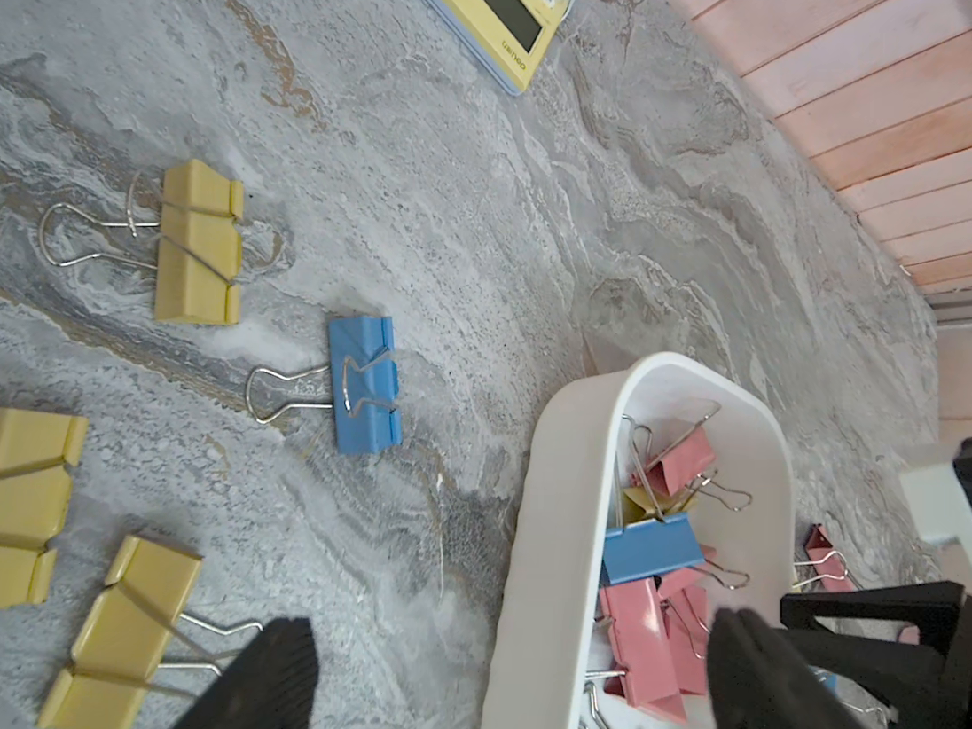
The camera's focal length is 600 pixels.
Say whether the blue binder clip near (x=364, y=365) is less than 3.1 in from the pincer tips. Reply YES or NO. NO.
